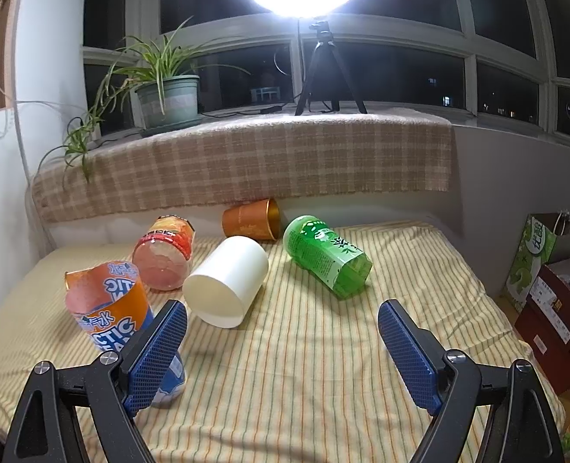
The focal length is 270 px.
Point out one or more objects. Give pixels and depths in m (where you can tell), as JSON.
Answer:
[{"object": "green carton", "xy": [531, 261]}, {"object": "blue-orange cup", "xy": [114, 313], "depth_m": 0.139}, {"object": "white cup", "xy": [226, 281], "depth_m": 0.250}]

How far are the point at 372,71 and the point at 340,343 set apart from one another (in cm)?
114.5

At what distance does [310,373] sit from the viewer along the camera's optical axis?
0.709ft

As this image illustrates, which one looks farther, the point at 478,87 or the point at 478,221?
the point at 478,87

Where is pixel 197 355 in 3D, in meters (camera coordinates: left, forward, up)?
(0.089, 0.242, -0.127)

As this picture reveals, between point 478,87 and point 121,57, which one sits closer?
point 121,57

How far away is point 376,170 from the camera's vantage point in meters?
0.415

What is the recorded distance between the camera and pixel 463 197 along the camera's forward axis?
44.0 cm

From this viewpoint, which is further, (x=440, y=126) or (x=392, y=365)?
(x=440, y=126)

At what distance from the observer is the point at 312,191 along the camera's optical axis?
43.6 cm

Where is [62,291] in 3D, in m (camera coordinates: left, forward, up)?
(0.385, 0.332, -0.105)

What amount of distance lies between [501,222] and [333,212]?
41.7 cm

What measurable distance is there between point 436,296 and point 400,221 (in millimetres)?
196

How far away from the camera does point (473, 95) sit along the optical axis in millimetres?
952

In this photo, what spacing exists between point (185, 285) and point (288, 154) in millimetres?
255

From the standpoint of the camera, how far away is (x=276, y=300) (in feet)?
1.021

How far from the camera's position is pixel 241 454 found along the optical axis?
5.83 inches

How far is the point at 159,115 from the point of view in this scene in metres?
0.463
